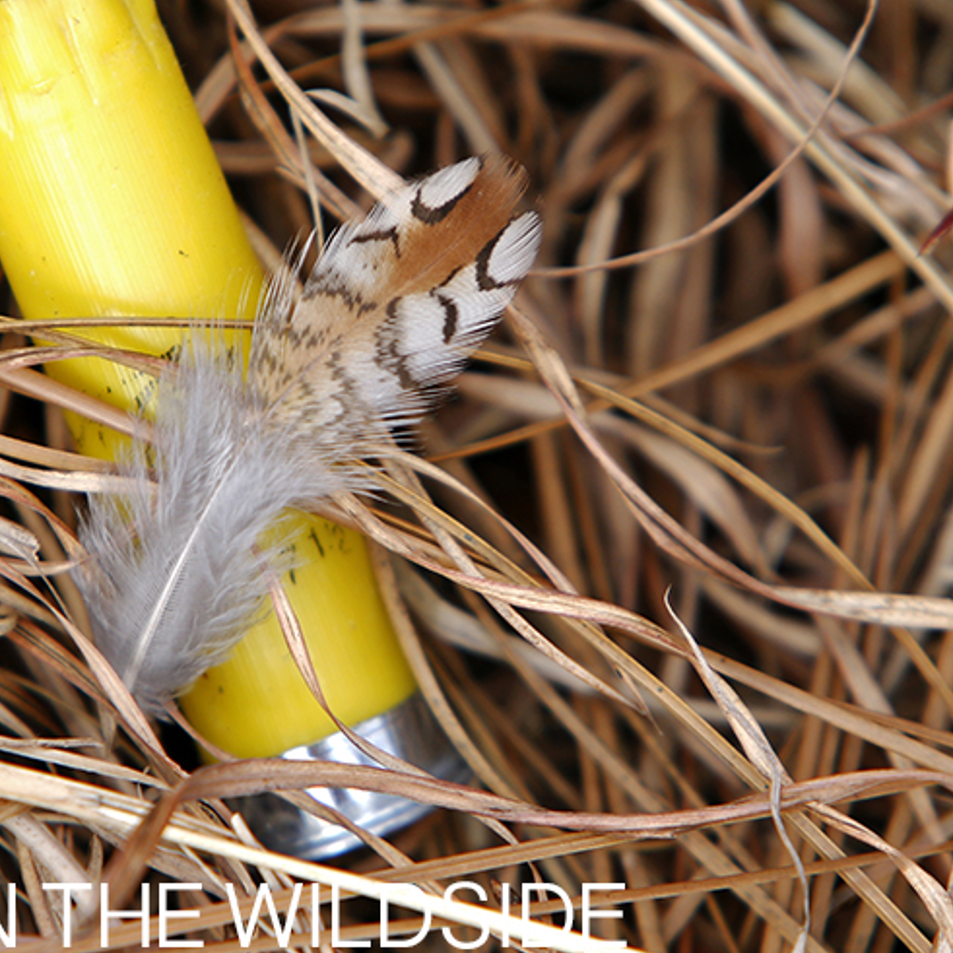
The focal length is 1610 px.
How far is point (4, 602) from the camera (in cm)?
11.8
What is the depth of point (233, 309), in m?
0.12
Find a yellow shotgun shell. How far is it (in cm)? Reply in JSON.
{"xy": [142, 251], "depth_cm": 11.8}
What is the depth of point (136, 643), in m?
0.12
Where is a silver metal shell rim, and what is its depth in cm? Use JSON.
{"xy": [358, 804], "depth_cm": 12.1}
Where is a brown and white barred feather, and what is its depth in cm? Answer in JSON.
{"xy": [294, 418], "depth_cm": 11.6}
